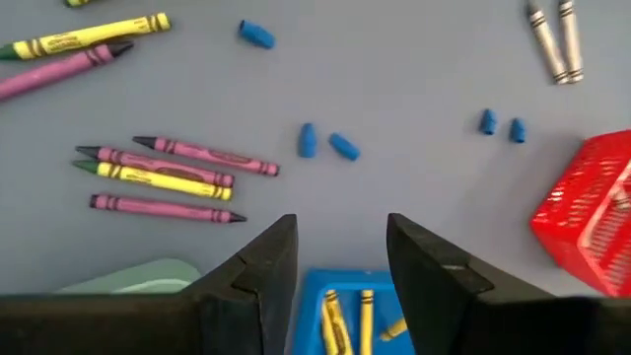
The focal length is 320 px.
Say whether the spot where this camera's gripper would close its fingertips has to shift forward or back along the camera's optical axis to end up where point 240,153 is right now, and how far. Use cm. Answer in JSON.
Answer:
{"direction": "forward", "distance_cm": 11.2}

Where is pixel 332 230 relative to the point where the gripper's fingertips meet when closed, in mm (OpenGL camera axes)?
(3, -24, -143)

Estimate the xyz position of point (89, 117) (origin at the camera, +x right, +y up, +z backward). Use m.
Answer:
(-0.133, 0.034, -0.189)

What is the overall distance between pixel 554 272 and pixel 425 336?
363 millimetres

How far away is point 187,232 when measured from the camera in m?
0.21

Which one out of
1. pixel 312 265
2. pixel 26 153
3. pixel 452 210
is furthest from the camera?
pixel 452 210

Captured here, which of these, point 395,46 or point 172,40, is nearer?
point 172,40

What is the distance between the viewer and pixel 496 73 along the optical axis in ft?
0.97

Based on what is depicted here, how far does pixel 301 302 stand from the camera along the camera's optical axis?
24.6 cm

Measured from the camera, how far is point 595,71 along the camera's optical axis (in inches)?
13.51

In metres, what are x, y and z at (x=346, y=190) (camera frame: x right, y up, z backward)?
(0.025, -0.012, -0.253)

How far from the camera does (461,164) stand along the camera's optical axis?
29.1 cm

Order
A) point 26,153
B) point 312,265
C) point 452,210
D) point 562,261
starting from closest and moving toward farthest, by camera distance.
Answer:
point 26,153, point 312,265, point 452,210, point 562,261

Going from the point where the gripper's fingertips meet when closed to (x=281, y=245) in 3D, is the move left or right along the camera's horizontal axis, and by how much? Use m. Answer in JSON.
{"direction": "left", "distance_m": 0.019}

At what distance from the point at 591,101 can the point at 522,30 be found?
126 millimetres

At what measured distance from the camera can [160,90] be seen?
20.0 centimetres

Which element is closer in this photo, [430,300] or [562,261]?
[430,300]

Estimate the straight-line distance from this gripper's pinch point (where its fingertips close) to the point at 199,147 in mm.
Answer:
135

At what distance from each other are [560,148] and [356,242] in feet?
0.82

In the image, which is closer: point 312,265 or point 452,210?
point 312,265

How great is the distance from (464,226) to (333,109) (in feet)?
0.55

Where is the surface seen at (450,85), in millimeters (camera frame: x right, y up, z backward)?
(117, 78, -278)

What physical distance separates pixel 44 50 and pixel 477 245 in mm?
358

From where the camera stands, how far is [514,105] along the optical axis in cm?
30.6

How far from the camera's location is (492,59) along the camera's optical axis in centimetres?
29.1

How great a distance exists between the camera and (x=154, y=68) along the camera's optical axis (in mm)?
198
